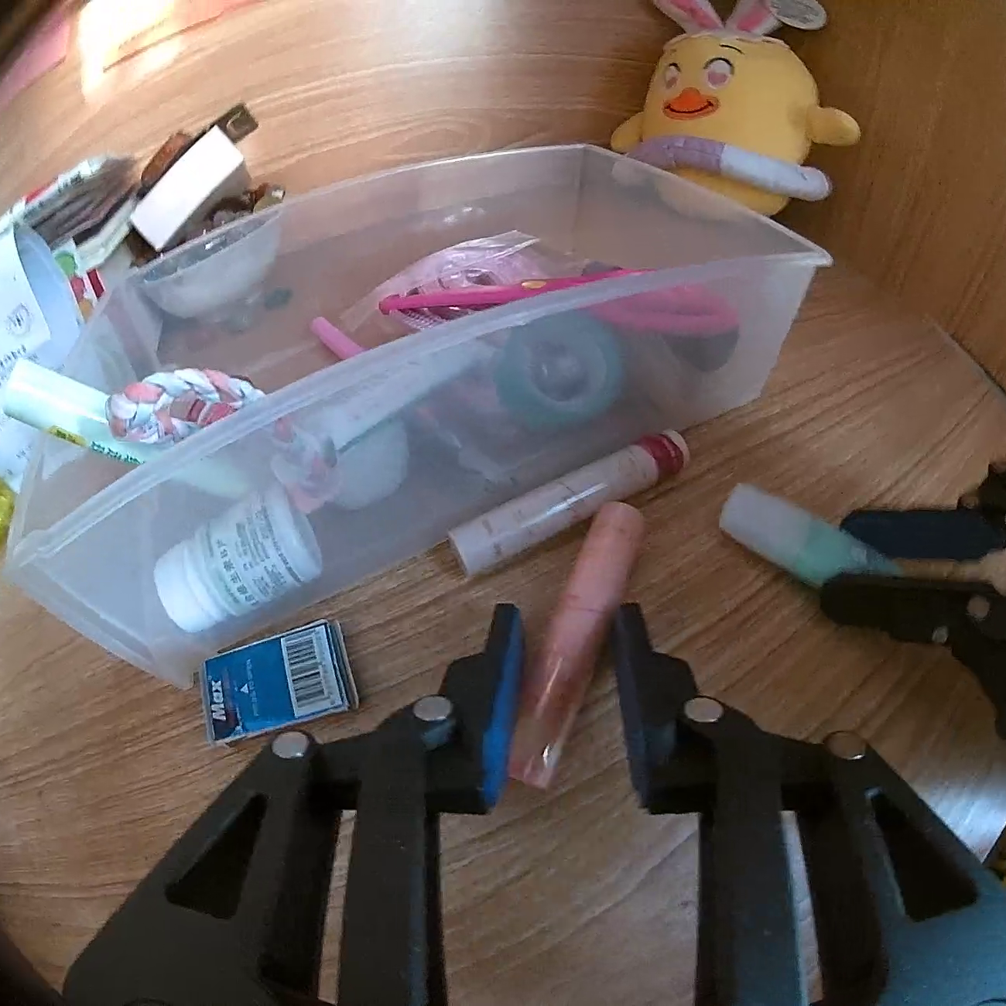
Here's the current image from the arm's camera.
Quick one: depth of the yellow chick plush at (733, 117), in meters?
0.232 meters
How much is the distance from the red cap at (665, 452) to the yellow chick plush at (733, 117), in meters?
0.272 meters
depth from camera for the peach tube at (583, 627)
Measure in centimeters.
11.9 centimeters
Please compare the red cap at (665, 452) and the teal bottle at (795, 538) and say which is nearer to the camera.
the teal bottle
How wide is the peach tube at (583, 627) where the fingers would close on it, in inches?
0.6 inches
